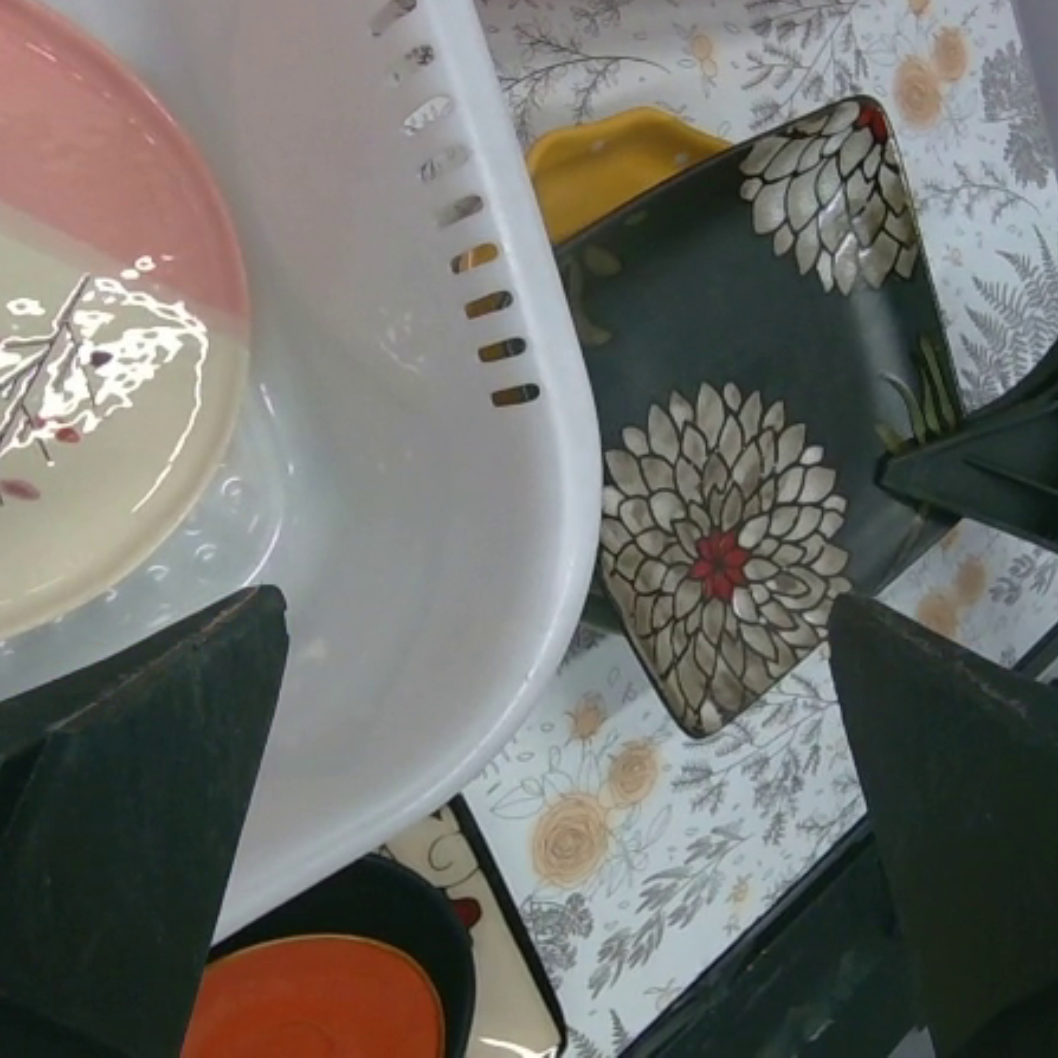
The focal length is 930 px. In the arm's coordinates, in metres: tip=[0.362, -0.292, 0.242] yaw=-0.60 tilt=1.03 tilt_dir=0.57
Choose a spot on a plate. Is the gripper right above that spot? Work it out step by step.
Plate: pixel (39, 278)
Where the gripper would land: (237, 561)
Error right in the image: about -0.064 m
Error up in the image: about 0.091 m
Image right, in the arm's axes = (cos(yaw), sin(yaw)) = (cos(-0.60), sin(-0.60)) = (0.825, -0.565)
Image up, in the arm's axes = (-sin(yaw), cos(yaw)) = (0.565, 0.825)
Move = error right * image right + error up * image up = -0.064 * (0.825, -0.565) + 0.091 * (0.565, 0.825) = (-0.001, 0.111) m
Goal = tip + move = (0.362, -0.292) + (-0.001, 0.111) = (0.361, -0.181) m
Distance to move = sqrt((-0.001)^2 + 0.111^2) = 0.111 m
Lined up (within 0.02 m)? 0.111 >= 0.02, so no
